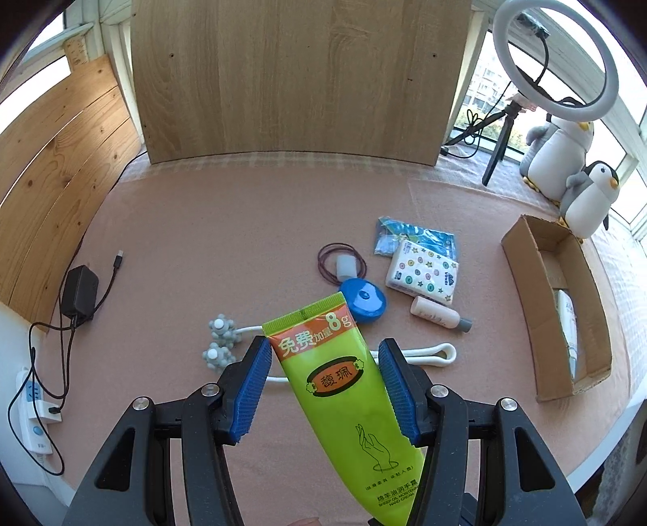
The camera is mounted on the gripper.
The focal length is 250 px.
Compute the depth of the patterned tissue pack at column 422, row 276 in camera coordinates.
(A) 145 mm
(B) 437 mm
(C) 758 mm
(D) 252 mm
D
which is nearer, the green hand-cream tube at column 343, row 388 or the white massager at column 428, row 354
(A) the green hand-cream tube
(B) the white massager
A
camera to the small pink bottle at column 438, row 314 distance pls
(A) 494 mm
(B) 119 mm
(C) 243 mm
C
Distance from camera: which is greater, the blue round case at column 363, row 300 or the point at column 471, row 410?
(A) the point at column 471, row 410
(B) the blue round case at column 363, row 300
B
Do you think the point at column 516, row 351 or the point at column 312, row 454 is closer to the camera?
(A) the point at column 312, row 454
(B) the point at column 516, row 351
A
